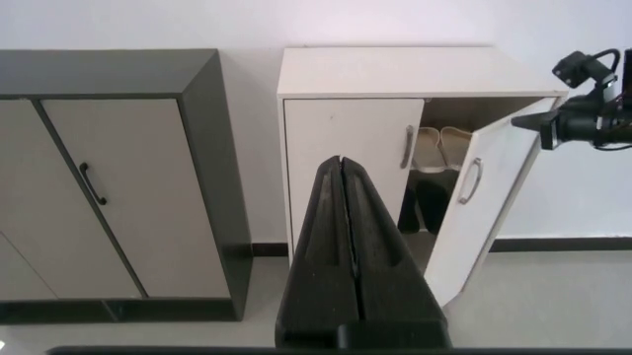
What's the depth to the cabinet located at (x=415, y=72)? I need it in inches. Depth: 25.5 inches.
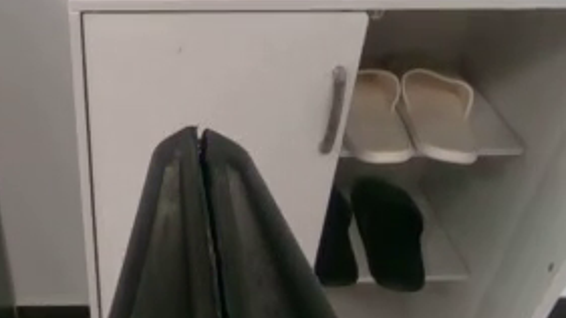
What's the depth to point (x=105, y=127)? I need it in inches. Depth: 24.4 inches.
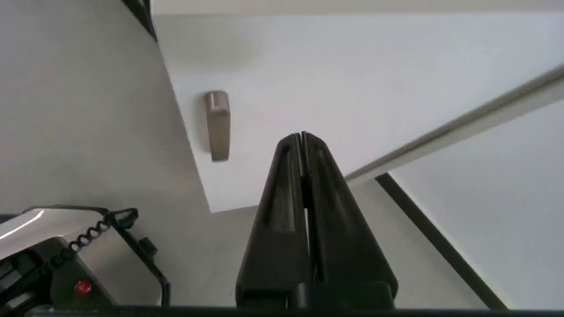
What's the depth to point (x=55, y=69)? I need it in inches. Depth: 34.8 inches.
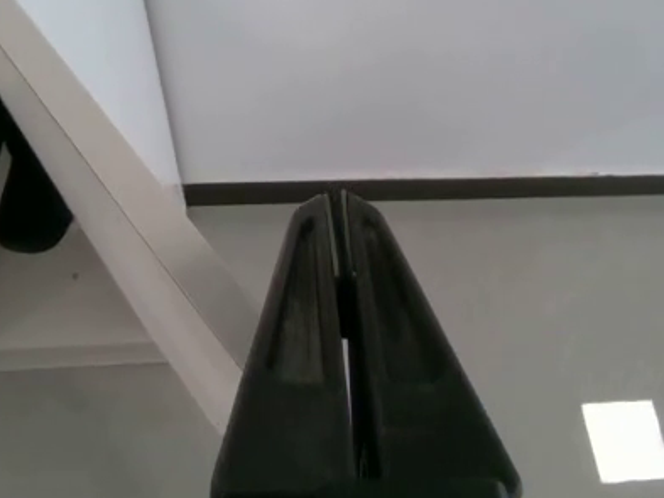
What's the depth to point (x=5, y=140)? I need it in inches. Depth: 22.9 inches.
